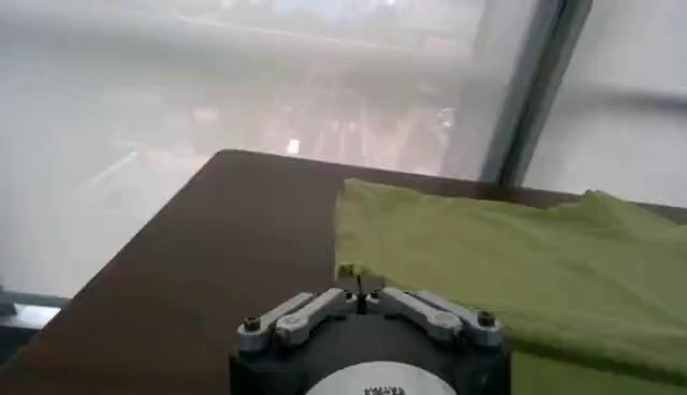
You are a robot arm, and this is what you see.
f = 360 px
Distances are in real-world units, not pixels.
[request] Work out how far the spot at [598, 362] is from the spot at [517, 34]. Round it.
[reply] 0.58 m
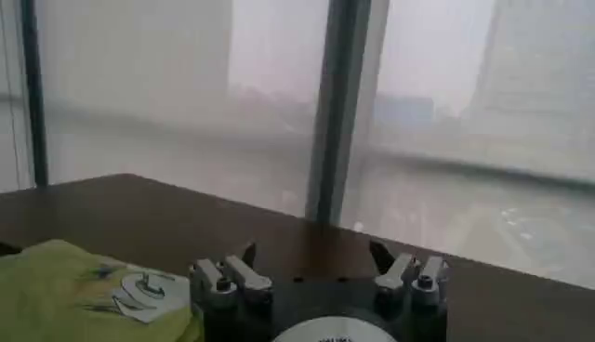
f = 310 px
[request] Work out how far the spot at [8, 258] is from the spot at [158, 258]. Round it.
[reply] 0.16 m
